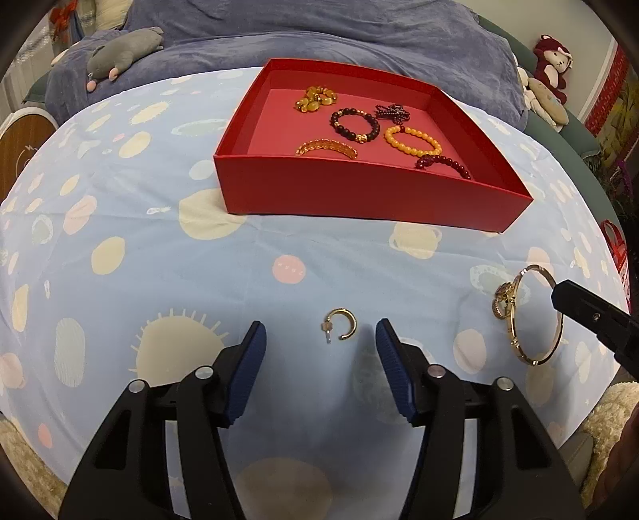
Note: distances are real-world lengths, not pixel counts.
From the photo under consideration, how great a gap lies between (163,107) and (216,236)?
272 mm

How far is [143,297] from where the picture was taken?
0.400 feet

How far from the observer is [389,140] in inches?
8.97

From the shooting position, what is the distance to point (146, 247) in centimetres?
13.9

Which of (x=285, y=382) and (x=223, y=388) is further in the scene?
(x=285, y=382)

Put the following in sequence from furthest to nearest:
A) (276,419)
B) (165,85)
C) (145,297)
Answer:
1. (165,85)
2. (145,297)
3. (276,419)

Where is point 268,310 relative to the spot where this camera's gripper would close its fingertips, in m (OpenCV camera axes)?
(-0.028, -0.007, 0.000)

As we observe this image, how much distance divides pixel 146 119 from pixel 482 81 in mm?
1341

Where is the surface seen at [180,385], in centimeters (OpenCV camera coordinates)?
(-4.7, 4.2, 6.5)

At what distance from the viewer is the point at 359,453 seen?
96mm

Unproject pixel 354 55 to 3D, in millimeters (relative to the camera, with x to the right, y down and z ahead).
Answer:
(121, -717, 634)

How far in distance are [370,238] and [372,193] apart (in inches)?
1.24

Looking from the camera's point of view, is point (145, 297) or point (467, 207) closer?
point (145, 297)

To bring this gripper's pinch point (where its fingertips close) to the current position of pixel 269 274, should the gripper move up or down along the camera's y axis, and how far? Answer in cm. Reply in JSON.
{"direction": "up", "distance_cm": 2.6}

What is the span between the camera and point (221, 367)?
0.080 m

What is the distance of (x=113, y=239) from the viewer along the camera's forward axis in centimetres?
13.7

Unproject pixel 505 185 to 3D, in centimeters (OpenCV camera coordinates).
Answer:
(17.6, -7.1, 17.7)

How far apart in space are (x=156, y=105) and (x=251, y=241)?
31.4cm

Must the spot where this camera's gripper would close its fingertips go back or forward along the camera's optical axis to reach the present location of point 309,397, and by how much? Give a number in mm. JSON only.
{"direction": "back", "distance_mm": 21}

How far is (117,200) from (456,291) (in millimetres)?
281

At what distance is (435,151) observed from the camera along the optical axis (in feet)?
0.752

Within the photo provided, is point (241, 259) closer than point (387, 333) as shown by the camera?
No

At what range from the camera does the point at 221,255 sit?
14.4 cm

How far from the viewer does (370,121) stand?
248 mm

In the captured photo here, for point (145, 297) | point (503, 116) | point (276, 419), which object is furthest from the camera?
point (503, 116)

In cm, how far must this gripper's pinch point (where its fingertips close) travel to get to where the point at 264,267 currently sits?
4.6

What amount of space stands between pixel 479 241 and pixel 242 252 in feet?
0.610
